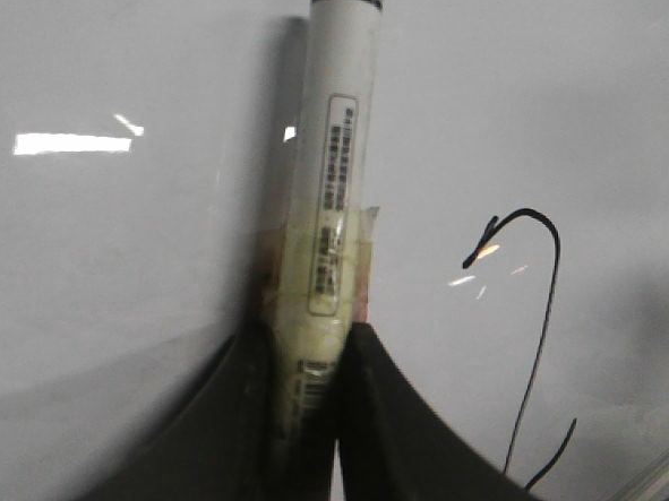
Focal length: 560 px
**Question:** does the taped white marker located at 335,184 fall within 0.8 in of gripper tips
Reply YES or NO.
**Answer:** NO

